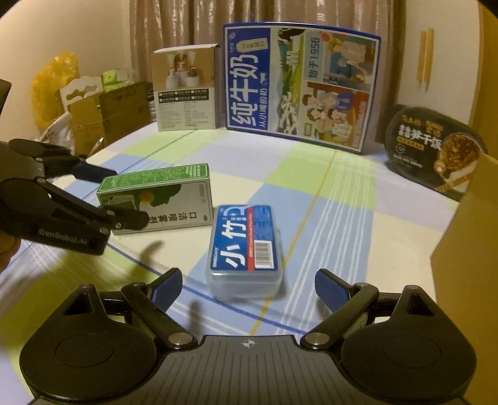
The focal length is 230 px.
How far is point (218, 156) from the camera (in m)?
0.363
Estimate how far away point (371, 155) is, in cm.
38.9
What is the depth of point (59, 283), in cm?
16.9
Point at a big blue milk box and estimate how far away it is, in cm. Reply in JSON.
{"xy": [300, 84], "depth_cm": 35.2}
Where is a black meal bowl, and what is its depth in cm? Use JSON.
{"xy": [436, 153], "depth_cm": 28.0}
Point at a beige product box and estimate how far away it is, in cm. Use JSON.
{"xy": [184, 90], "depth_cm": 41.1}
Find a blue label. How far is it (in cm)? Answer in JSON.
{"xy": [246, 249], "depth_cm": 17.1}
